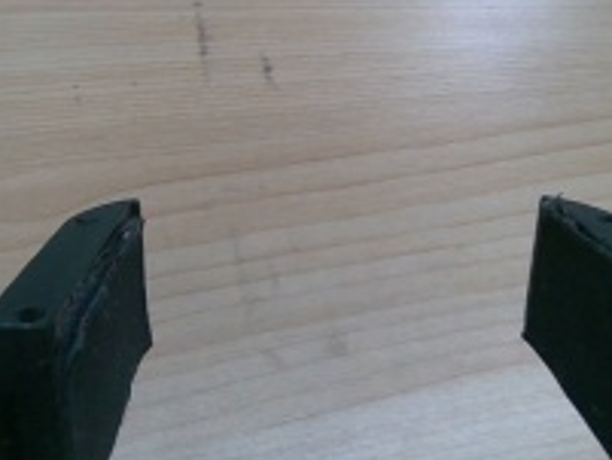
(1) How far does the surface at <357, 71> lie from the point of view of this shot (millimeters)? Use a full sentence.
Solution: The estimated depth of the surface at <357, 71> from the camera is 231mm.
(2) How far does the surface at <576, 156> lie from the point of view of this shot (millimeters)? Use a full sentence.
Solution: The estimated depth of the surface at <576, 156> from the camera is 218mm.
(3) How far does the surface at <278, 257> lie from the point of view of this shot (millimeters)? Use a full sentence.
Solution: The estimated depth of the surface at <278, 257> from the camera is 186mm.
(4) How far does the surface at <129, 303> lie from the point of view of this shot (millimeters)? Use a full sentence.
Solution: The estimated depth of the surface at <129, 303> from the camera is 92mm.
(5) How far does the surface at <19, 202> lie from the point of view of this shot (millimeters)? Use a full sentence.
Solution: The estimated depth of the surface at <19, 202> from the camera is 187mm.
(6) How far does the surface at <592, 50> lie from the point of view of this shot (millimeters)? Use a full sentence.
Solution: The estimated depth of the surface at <592, 50> from the camera is 249mm.
